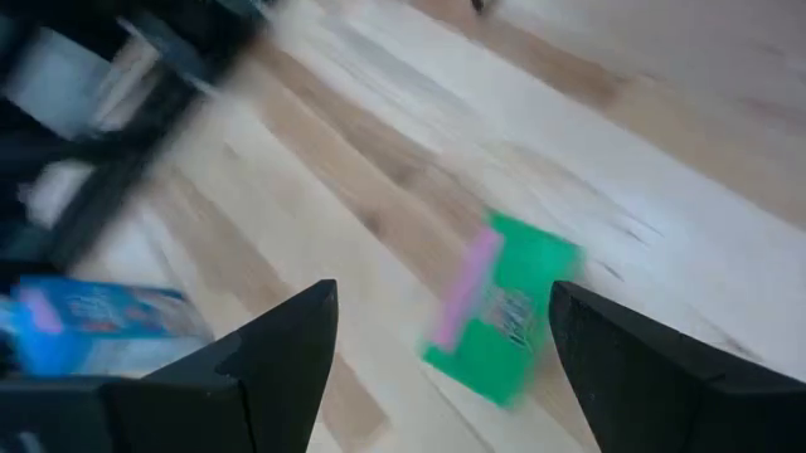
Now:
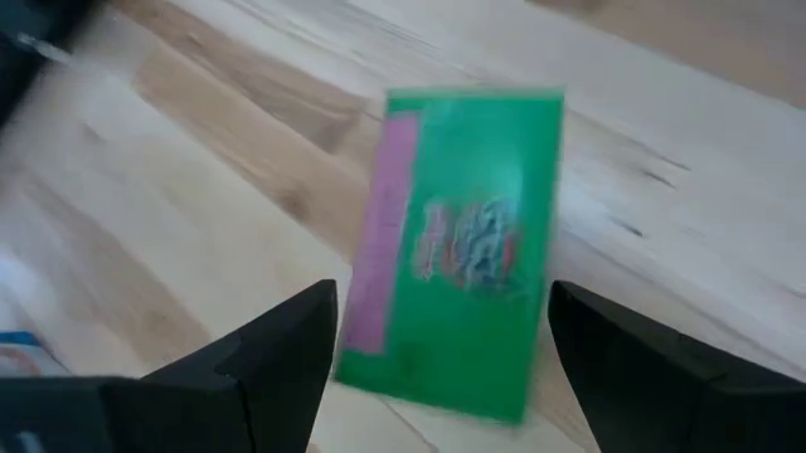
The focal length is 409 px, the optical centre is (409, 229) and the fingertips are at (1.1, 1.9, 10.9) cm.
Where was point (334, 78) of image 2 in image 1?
[413, 135]
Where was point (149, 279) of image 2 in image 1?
[264, 263]
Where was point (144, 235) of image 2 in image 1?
[263, 231]
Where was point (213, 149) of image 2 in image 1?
[317, 173]
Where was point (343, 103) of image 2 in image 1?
[416, 154]
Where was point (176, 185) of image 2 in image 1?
[290, 198]
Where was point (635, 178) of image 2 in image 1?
[620, 235]
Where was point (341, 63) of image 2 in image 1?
[419, 124]
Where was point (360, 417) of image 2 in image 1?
[411, 378]
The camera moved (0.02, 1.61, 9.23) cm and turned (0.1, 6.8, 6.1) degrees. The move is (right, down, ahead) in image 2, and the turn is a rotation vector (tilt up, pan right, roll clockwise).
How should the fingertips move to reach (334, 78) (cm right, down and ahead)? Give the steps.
In image 1: (413, 135)
Lens distortion: small
Corrected for the turn = (413, 135) rotated by (-0.1, -6.8, -6.1) degrees = (354, 138)
Disparity in y = 138 - 78 = 60 px
Pixels from centre = 138 - 229 = -91 px
Depth = (focal length · move down - pixels from centre · move ahead) / disparity = (409 · 1.61 - (-91) · 9.23) / 60 = (658.49 - (-839.93)) / 60 = 1498.42 / 60 = 25.0 cm
Right of the camera = (x - centre x) · depth / focal length = (334 - 409) · 25.0 / 409 = -4.6 cm
Down from the camera = (y - centre y) · depth / focal length = (78 - 229) · 25.0 / 409 = -9.2 cm
Offset = (right, down, depth) - fingertips = (-4.6, -9.2, 25.0) - (1.1, 1.9, 10.9) = (-5.7, -11.1, 14.1) cm
Between the fingers? no
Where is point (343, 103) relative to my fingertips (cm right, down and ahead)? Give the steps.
In image 1: (416, 154)
Lens distortion: small
Corrected for the turn = (416, 154) rotated by (-0.1, -6.8, -6.1) degrees = (359, 157)
Disparity in y = 157 - 103 = 54 px
Pixels from centre = 157 - 229 = -72 px
Depth = (focal length · move down - pixels from centre · move ahead) / disparity = (409 · 1.61 - (-72) · 9.23) / 54 = (658.49 - (-664.56)) / 54 = 1323.05 / 54 = 24.5 cm
Right of the camera = (x - centre x) · depth / focal length = (343 - 409) · 24.5 / 409 = -4.0 cm
Down from the camera = (y - centre y) · depth / focal length = (103 - 229) · 24.5 / 409 = -7.5 cm
Offset = (right, down, depth) - fingertips = (-4.0, -7.5, 24.5) - (1.1, 1.9, 10.9) = (-5.1, -9.4, 13.6) cm
Between the fingers? no
